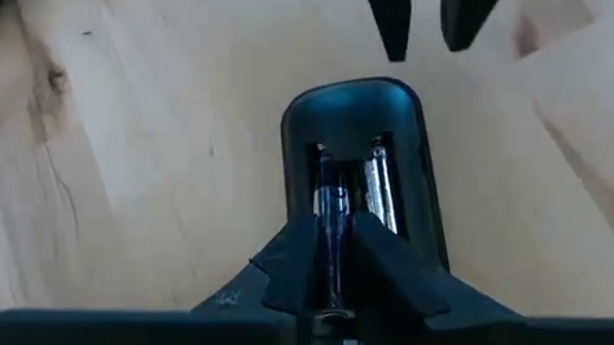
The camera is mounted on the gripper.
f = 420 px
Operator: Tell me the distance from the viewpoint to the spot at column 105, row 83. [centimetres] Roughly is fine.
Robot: around 14 centimetres
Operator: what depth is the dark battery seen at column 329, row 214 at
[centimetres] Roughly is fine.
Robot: around 10 centimetres
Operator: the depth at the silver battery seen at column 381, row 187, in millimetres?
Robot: around 106 millimetres
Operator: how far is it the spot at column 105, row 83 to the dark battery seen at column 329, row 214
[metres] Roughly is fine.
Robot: around 0.09 metres
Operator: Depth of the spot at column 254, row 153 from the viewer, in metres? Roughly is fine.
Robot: around 0.13 metres
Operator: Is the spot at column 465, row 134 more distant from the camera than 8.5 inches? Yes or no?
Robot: no
